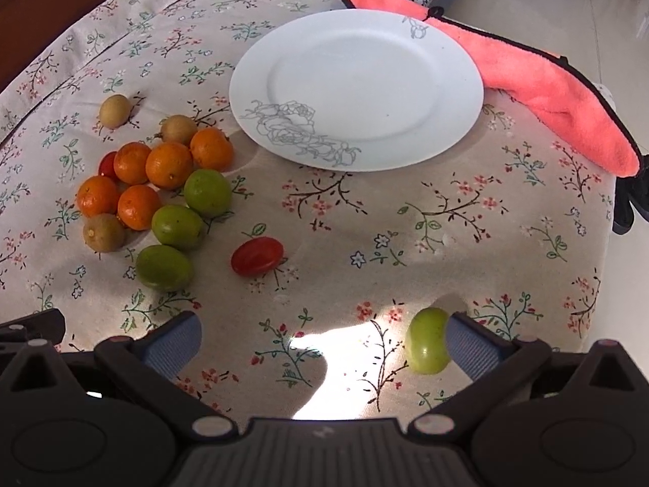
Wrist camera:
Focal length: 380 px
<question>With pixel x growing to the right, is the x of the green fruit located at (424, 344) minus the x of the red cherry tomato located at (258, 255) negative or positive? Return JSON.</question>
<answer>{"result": "positive"}</answer>
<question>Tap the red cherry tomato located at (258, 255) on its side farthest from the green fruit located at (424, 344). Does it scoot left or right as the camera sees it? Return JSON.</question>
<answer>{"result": "right"}</answer>
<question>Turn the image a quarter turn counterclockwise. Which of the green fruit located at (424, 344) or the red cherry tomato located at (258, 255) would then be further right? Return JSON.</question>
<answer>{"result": "the green fruit"}</answer>
